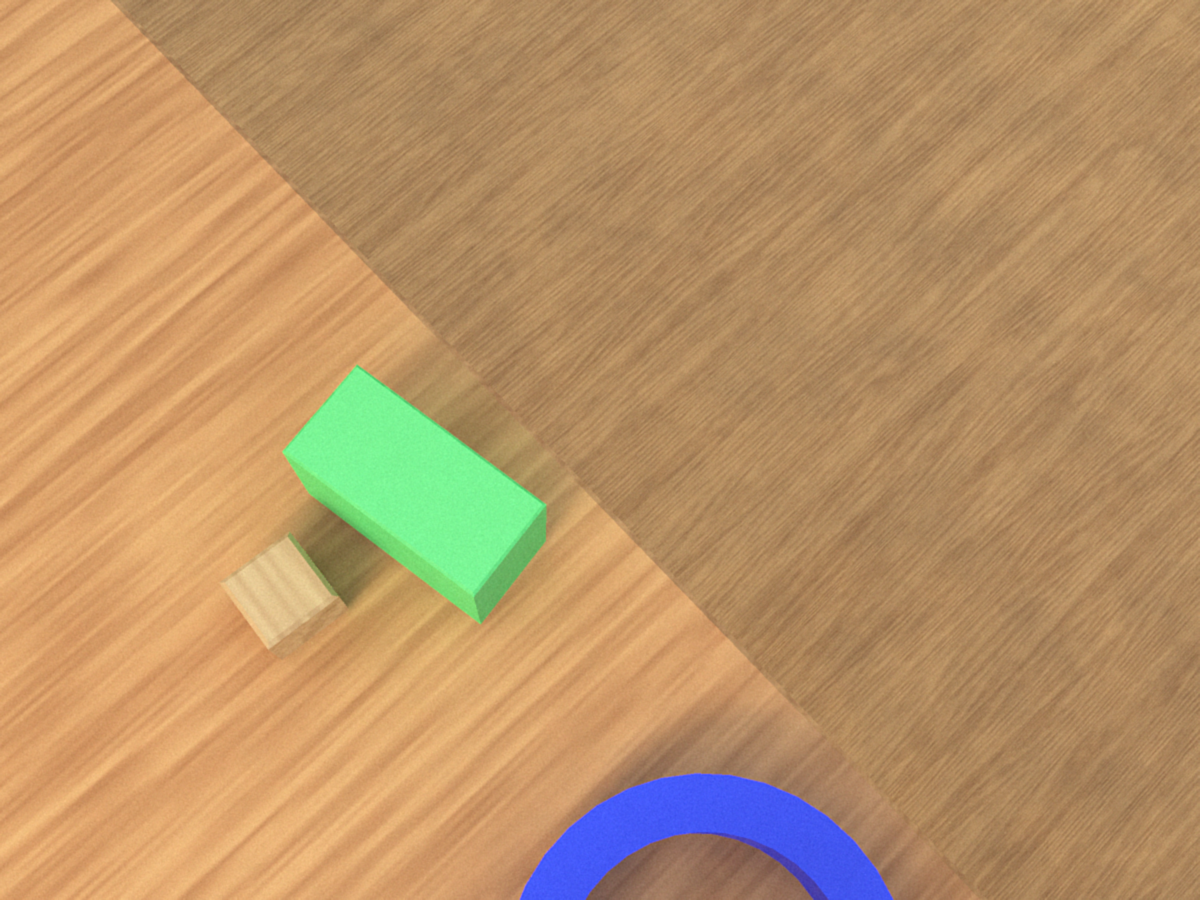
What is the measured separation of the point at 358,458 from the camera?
14.34 inches

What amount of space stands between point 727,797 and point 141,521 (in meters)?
0.185

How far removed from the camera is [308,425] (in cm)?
36.6

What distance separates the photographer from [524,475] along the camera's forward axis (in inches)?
16.24

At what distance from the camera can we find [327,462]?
0.364 metres

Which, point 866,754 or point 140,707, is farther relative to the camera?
point 866,754

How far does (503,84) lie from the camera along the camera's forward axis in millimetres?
1156

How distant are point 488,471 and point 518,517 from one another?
0.015 metres

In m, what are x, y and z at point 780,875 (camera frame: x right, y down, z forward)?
(0.050, 0.117, 0.383)

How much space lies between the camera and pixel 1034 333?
3.650 feet

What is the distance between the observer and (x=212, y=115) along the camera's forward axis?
441mm

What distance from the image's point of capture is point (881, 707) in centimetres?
102.4

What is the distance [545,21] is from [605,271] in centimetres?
23.3

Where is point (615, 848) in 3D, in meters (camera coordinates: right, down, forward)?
(0.004, 0.103, 0.361)

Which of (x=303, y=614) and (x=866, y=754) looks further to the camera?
(x=866, y=754)

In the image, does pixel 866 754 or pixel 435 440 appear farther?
pixel 866 754

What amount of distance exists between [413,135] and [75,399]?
766 millimetres
